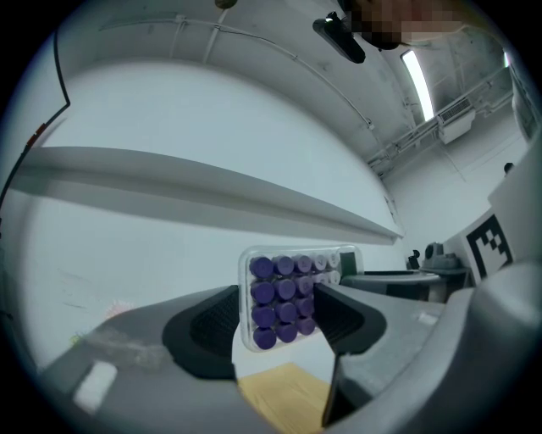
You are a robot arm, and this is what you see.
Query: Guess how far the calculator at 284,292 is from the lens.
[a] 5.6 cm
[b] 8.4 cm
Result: b
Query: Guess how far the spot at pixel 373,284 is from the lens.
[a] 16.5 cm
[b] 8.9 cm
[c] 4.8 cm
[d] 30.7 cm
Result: b
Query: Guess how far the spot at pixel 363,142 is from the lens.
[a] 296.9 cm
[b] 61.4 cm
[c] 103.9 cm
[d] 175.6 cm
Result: d
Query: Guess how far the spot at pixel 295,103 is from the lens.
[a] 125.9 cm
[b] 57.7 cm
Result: a
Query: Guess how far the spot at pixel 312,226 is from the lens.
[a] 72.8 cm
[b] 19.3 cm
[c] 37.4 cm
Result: a
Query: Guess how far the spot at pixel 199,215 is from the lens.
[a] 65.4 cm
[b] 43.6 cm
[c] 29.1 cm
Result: b
